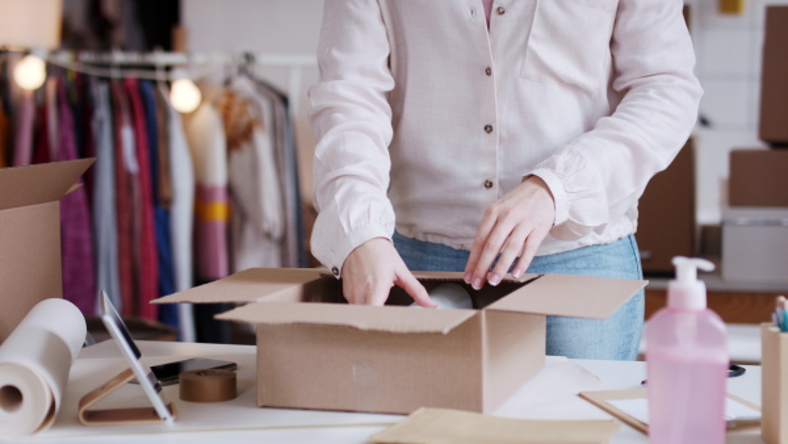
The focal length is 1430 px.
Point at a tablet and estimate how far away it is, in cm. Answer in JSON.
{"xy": [133, 356], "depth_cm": 180.8}
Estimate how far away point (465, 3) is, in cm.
236.5
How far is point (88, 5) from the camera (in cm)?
481.9
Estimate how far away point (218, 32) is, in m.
5.258
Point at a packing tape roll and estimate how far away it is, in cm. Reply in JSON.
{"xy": [208, 385], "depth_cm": 194.1}
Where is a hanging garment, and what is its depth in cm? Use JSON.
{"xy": [180, 209], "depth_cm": 423.5}
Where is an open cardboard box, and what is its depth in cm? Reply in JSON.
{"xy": [399, 339], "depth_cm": 182.8}
